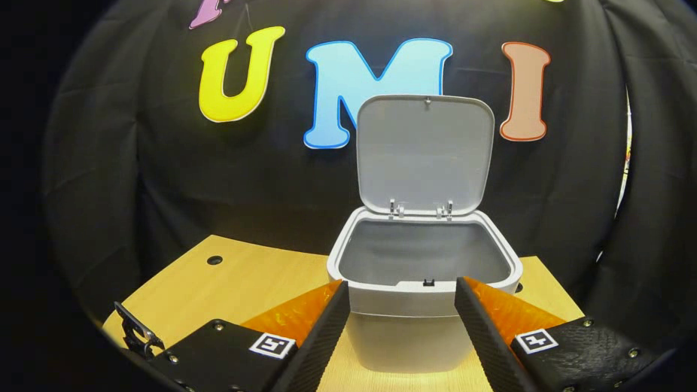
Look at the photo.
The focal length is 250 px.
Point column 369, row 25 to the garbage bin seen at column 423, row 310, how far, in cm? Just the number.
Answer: 62.5
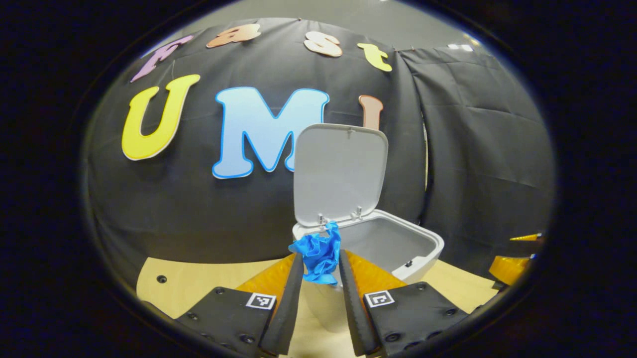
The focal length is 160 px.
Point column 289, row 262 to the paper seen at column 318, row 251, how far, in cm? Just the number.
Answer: 2.9
